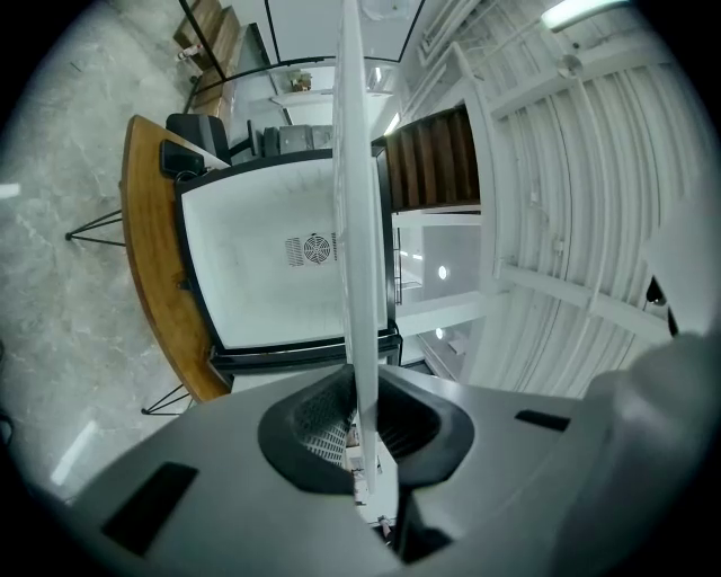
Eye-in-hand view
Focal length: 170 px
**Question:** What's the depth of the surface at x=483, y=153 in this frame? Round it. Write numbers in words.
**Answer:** one hundred nineteen centimetres

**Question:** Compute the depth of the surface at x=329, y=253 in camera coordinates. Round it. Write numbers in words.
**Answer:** fifty-three centimetres

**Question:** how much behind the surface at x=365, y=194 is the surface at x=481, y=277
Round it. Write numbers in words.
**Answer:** one hundred fifty-seven centimetres

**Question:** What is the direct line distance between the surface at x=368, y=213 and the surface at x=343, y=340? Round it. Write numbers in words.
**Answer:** thirty-five centimetres

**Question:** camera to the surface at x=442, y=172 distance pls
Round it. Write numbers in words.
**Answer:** one hundred seventy-seven centimetres

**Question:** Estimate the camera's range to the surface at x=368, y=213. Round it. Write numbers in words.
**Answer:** six centimetres

